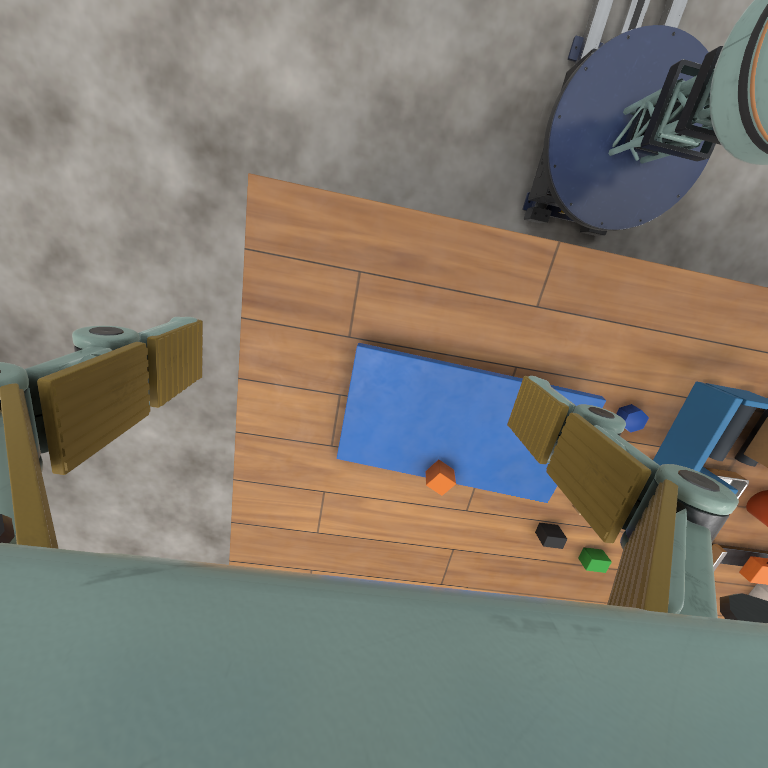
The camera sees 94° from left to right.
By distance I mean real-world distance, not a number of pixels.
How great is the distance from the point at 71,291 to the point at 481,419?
159.9cm

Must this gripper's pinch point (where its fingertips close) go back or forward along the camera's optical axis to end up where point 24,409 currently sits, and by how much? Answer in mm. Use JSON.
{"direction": "back", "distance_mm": 112}

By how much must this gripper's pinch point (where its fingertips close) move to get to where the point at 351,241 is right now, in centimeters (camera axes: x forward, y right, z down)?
(40.7, -4.5, -23.9)

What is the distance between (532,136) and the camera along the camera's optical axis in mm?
1227

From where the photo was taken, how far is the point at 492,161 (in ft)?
4.101

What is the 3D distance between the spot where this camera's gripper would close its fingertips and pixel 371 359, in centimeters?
43.8

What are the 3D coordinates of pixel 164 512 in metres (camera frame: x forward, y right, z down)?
(1.752, -1.084, 0.635)

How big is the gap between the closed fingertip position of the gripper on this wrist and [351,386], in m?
0.466

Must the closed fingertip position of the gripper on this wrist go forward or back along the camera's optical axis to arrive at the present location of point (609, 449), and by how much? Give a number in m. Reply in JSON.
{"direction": "back", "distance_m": 0.068}

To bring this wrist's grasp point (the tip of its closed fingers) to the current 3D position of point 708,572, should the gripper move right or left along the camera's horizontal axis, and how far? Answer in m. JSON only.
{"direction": "right", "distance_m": 0.092}

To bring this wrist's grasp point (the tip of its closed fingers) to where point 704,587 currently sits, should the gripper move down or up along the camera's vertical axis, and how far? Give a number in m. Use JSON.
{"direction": "down", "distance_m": 0.053}

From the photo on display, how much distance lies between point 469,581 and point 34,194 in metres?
1.883

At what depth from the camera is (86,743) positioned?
0.74 inches

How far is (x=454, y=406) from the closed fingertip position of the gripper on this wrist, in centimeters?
49.0

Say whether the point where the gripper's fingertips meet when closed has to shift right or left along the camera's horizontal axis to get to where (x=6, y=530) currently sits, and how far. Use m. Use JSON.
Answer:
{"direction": "left", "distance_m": 0.026}

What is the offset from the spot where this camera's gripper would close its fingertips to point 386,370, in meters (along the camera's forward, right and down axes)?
(0.444, 0.015, -0.020)

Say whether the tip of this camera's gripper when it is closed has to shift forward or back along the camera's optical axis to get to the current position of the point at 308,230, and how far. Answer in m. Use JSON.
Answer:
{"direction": "forward", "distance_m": 0.399}

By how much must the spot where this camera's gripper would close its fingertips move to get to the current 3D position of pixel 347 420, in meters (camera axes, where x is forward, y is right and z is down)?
(0.499, -0.062, 0.077)

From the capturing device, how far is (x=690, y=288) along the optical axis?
657 mm

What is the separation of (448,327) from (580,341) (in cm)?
26.1
